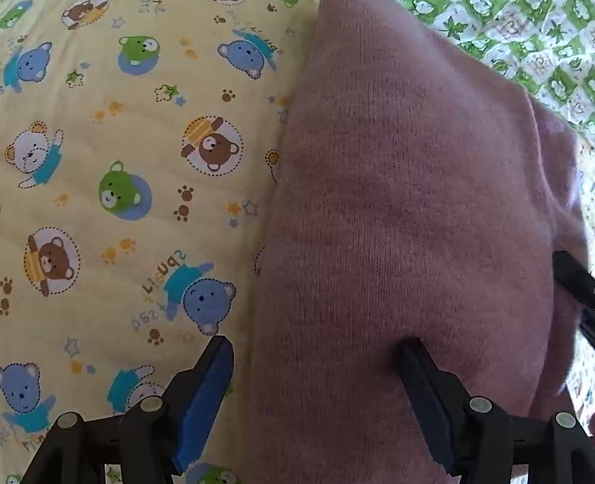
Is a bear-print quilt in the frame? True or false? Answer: True.
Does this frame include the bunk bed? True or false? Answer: False.
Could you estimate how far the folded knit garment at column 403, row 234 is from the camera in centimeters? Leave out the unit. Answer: 11.7
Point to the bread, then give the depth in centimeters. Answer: Can't see any bread.
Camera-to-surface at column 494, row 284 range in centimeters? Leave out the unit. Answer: 12.5
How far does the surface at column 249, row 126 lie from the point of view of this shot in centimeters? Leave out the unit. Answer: 15.8
